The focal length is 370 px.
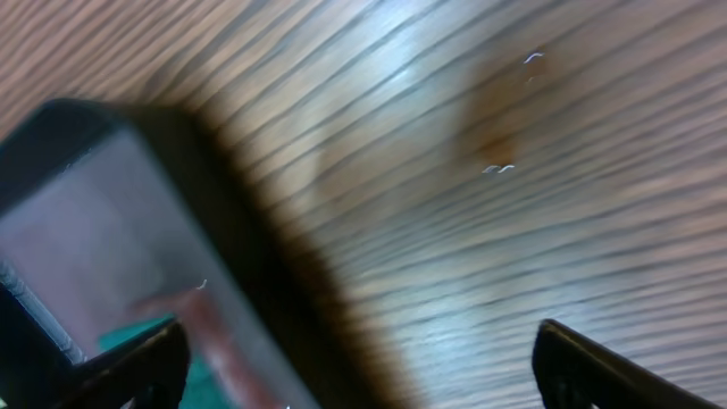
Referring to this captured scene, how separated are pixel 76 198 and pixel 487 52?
0.655ft

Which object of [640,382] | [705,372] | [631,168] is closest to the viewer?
[640,382]

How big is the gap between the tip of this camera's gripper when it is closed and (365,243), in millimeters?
67

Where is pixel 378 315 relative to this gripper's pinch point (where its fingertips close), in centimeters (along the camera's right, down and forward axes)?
(0.9, 1.7, 7.7)

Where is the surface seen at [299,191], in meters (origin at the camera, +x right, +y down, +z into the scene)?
(-0.026, -0.005, 0.158)

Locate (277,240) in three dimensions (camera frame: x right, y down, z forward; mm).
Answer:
(-38, 17, 169)

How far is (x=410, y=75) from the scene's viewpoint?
0.131 m

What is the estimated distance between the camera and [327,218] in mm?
159

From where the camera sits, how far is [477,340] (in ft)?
0.541

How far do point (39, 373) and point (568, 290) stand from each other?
0.287m

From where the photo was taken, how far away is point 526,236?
5.61 inches

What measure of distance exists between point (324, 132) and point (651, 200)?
0.121 metres

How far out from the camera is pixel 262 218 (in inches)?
6.54

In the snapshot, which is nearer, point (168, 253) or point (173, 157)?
point (173, 157)

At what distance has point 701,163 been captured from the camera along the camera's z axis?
120 millimetres

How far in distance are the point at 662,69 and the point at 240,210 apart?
0.158 metres

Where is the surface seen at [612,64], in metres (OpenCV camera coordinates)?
(0.080, -0.044, 0.116)

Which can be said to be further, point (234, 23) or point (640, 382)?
point (234, 23)

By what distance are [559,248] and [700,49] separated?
7.5 centimetres

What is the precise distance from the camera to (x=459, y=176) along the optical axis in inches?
5.50

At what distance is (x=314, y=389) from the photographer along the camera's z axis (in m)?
0.145

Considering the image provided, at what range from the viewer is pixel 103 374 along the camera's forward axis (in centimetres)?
6.4

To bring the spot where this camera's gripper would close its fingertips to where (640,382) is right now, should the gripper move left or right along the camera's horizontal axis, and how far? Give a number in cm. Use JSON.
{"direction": "right", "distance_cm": 4.8}

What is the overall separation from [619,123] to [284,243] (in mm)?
137

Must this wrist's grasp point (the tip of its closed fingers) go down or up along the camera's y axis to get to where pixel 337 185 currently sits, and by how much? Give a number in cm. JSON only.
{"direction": "up", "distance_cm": 4.2}

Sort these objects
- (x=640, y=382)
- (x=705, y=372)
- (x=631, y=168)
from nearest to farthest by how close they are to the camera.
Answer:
(x=640, y=382) → (x=631, y=168) → (x=705, y=372)

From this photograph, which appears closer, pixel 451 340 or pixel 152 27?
pixel 152 27
